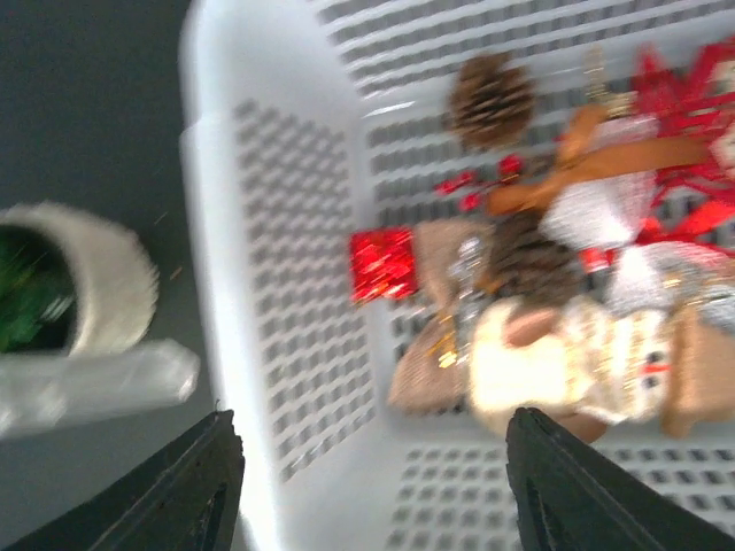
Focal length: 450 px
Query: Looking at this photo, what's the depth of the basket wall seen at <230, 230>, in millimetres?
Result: 180 millimetres
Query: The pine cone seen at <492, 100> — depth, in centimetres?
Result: 21.2 centimetres
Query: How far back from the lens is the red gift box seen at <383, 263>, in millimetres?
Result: 227 millimetres
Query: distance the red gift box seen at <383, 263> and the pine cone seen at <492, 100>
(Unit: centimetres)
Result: 9.4 centimetres
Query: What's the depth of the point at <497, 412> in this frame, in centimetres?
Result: 23.5 centimetres
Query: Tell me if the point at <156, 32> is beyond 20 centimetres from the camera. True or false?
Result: True
